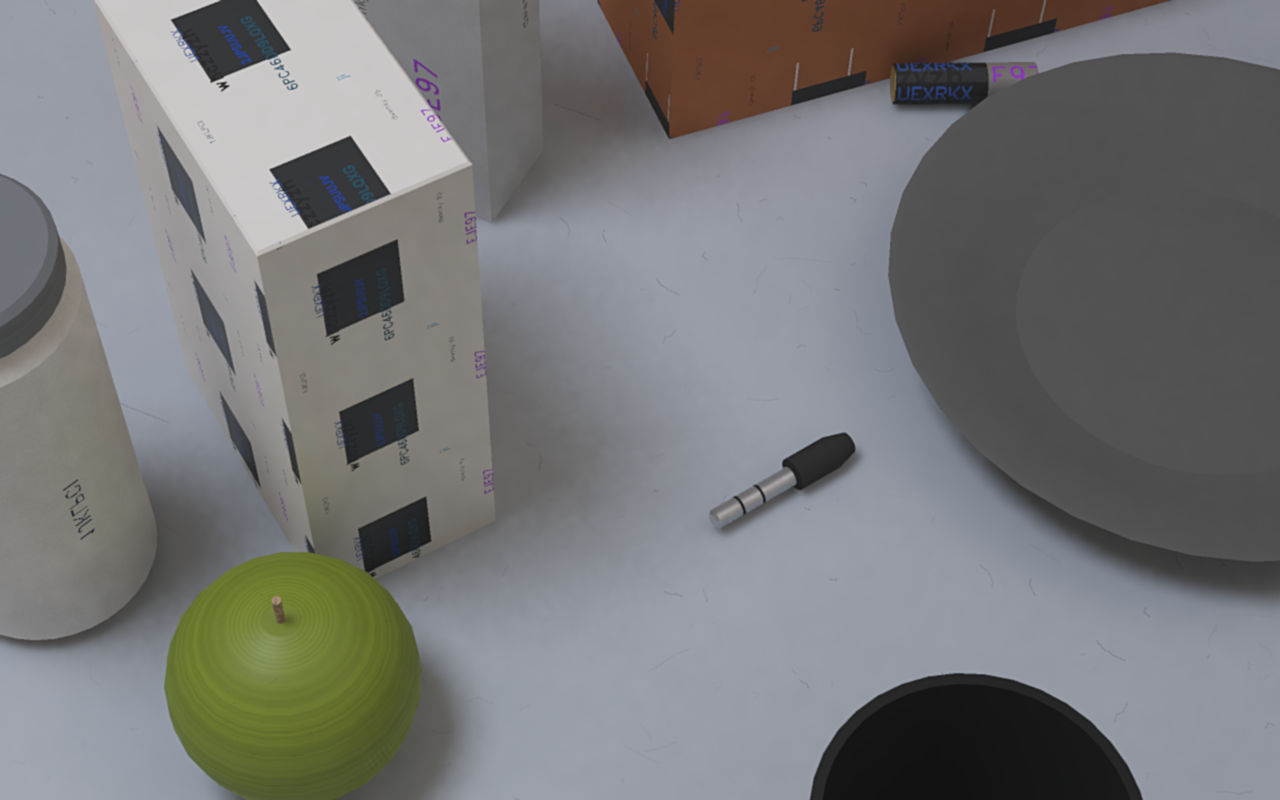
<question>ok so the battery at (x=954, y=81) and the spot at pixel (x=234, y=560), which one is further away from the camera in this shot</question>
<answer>the battery at (x=954, y=81)</answer>
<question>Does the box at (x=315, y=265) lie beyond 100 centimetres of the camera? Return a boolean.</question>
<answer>false</answer>
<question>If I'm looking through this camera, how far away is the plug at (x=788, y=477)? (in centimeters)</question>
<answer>67.3 centimetres</answer>
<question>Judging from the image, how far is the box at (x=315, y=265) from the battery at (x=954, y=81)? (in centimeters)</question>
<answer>30.6 centimetres</answer>
